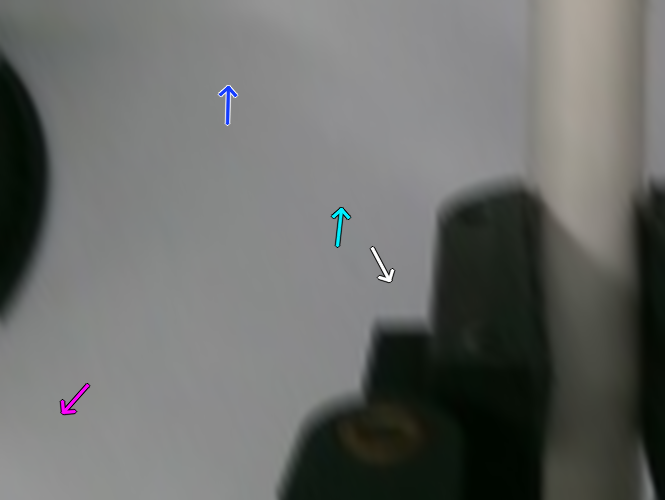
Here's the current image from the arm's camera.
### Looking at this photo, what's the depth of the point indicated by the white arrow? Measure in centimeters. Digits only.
18.5

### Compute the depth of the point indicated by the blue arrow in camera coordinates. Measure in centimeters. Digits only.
20.0

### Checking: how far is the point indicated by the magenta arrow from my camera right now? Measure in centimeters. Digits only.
19.4

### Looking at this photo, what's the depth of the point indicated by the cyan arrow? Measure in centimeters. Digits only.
19.0

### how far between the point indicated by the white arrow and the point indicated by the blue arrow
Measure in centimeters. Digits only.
5.0

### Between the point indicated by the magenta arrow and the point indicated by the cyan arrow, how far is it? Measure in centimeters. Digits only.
6.2

